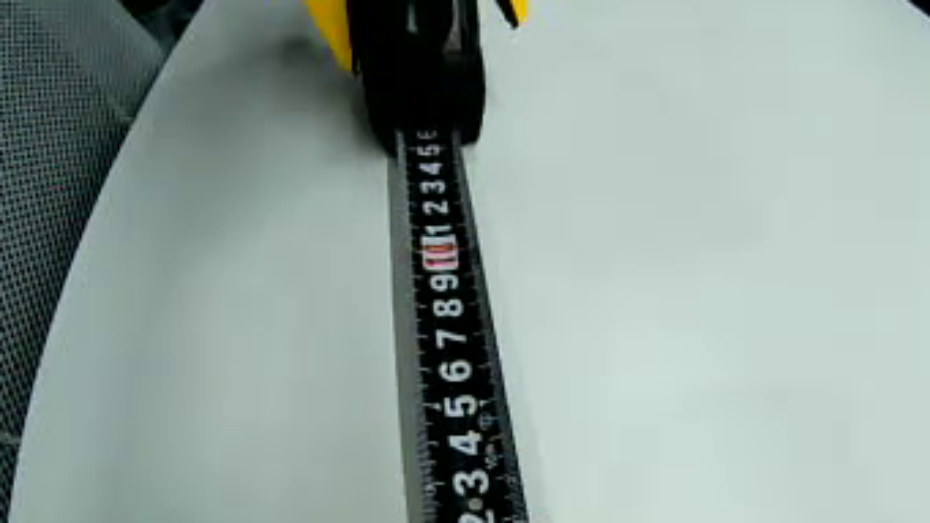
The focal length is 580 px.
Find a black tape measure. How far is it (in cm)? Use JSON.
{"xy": [467, 464], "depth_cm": 13.0}
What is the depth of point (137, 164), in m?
0.221
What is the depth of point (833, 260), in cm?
18.3
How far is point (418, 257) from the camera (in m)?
0.172
